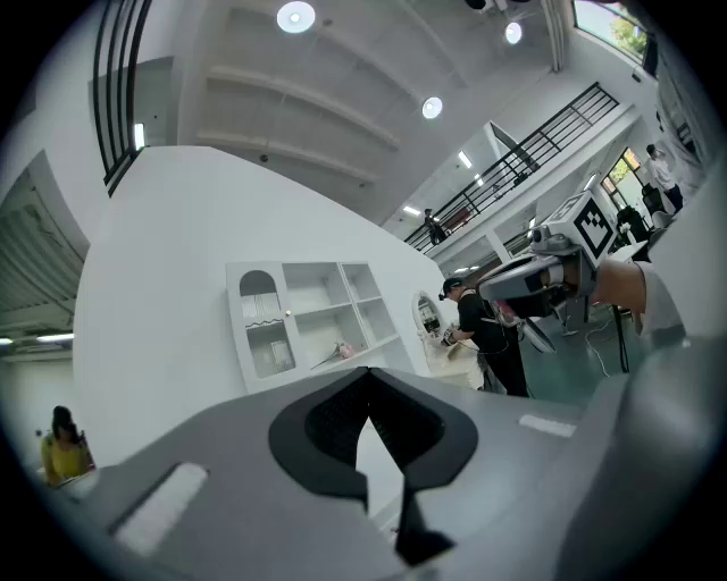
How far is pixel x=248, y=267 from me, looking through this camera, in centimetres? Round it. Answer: About 78 centimetres.
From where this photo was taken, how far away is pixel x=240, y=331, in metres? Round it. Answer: Roughly 0.64 metres.
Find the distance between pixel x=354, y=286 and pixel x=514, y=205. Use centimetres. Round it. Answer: It comes to 377 centimetres.
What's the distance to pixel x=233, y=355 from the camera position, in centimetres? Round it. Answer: Maybe 74 centimetres.
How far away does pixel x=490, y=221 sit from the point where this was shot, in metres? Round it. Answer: Estimated at 3.12 metres.
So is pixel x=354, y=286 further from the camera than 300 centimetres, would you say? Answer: No.
